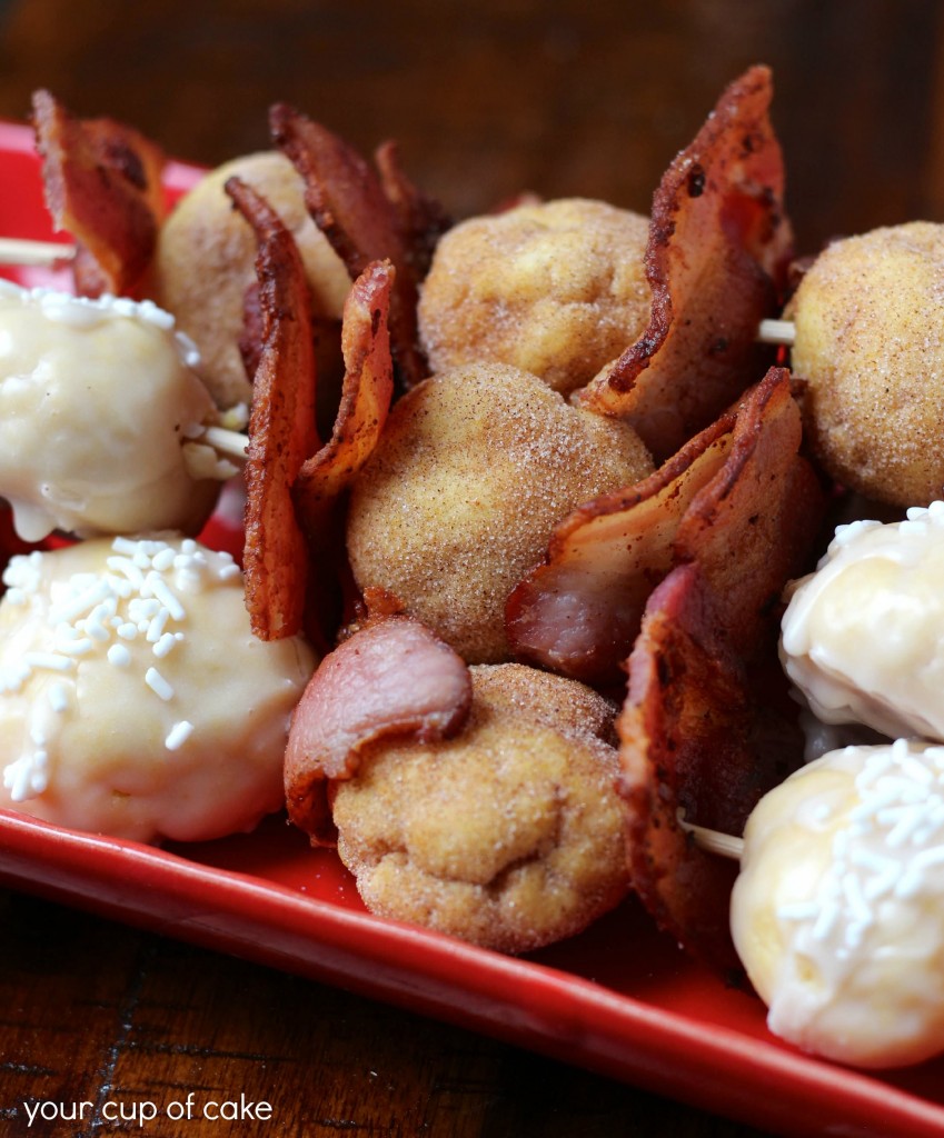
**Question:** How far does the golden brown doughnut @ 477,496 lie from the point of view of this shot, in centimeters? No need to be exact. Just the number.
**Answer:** 24

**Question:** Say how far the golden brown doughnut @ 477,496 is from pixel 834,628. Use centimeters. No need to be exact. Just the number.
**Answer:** 5

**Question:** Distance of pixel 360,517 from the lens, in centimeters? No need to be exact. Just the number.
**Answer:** 25

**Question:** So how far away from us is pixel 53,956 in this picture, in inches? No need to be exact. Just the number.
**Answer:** 10

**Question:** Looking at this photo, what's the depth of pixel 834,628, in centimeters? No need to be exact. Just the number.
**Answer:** 22

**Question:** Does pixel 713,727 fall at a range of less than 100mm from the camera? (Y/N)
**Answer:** N

